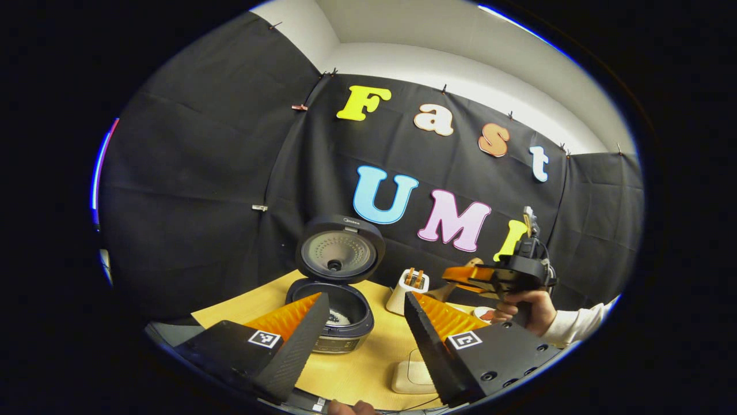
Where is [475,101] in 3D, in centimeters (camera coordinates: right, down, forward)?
(70.3, -85.5, 90.9)

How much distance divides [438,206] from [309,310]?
945mm

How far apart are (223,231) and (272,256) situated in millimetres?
371

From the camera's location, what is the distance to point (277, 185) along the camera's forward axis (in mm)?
1023

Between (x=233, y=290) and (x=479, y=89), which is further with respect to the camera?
(x=479, y=89)

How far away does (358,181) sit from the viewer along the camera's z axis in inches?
40.26

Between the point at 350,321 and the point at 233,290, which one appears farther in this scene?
the point at 233,290

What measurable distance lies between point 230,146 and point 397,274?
1197 millimetres

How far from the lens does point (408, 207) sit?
3.226 feet

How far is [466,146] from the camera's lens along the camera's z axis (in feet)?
3.04

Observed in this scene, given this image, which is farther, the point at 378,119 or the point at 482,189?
the point at 378,119

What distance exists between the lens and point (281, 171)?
102.8cm

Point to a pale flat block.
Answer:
[411, 377]

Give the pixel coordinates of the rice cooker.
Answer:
[337, 323]

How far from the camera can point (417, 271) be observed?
985 mm

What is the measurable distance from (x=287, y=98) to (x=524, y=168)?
159.2 cm

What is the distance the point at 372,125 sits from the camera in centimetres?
101.2

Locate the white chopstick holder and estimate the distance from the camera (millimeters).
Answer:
[397, 301], 663 millimeters

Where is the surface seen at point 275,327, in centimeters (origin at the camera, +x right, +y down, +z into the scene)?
(-5.8, 7.9, 7.9)

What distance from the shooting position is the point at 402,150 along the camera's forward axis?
98.7cm
